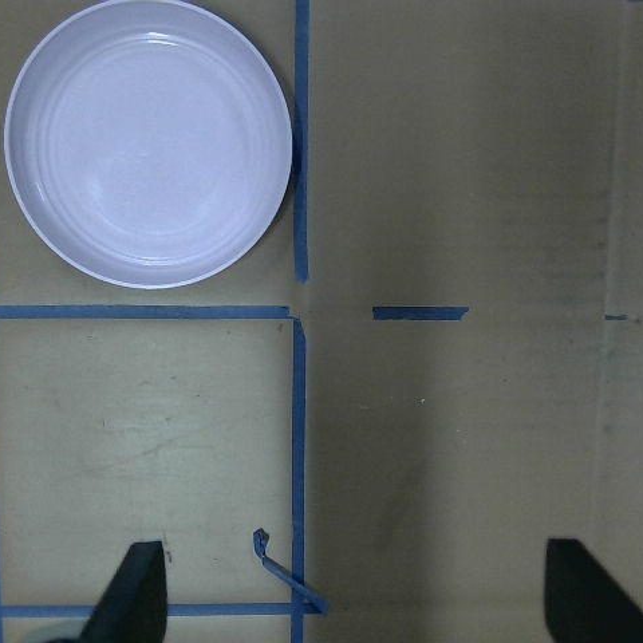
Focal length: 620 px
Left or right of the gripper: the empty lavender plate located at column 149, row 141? left
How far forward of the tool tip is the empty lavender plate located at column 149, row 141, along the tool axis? around 0.313 m
